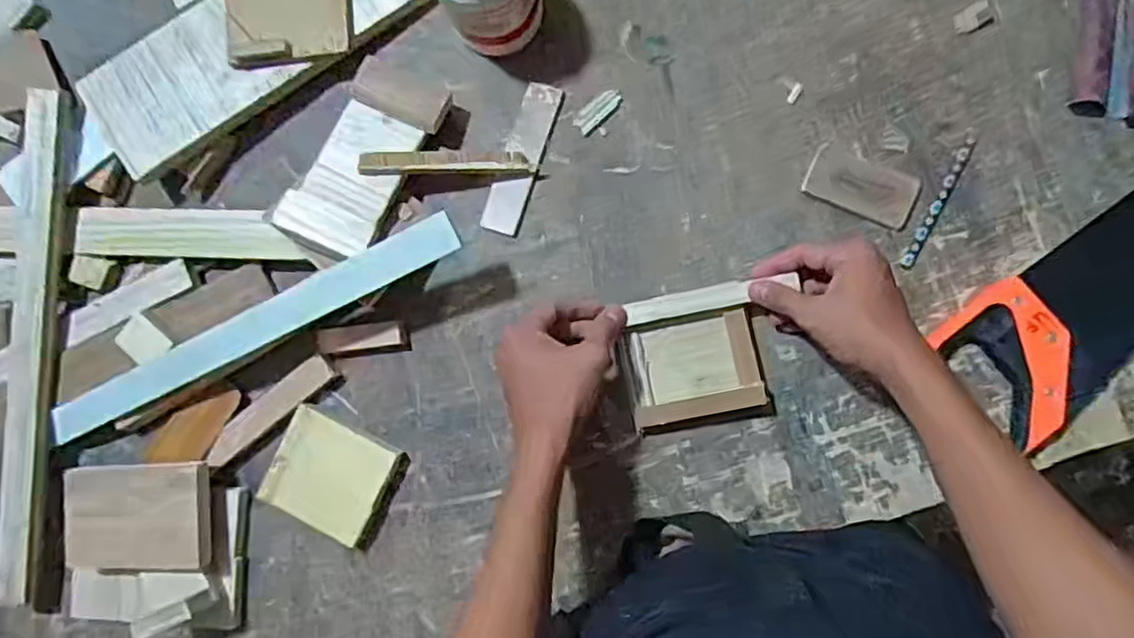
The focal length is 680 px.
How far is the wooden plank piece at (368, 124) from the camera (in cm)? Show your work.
Edges: (414, 78), (307, 251)
True size ≈ 16.9 cm
Apparent size = √((414 - 307)² + (251 - 78)²) = 203 px
Depth = focal length · true size / apparent size = 680 · 16.9 / 203 = 56.6 cm
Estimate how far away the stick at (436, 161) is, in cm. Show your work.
Edges: (357, 164), (531, 163)
True size ≈ 14.4 cm
Apparent size = √((531 - 357)² + (164 - 163)²) = 174 px
Depth = focal length · true size / apparent size = 680 · 14.4 / 174 = 56.3 cm
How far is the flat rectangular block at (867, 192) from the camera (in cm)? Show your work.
Edges: (809, 163), (914, 207)
True size ≈ 9.3 cm
Apparent size = √((914 - 809)² + (207 - 163)²) = 114 px
Depth = focal length · true size / apparent size = 680 · 9.3 / 114 = 55.5 cm
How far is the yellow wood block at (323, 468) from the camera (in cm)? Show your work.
Edges: (276, 450), (388, 506)
True size ≈ 10.8 cm
Apparent size = √((388 - 276)² + (506 - 450)²) = 125 px
Depth = focal length · true size / apparent size = 680 · 10.8 / 125 = 58.8 cm
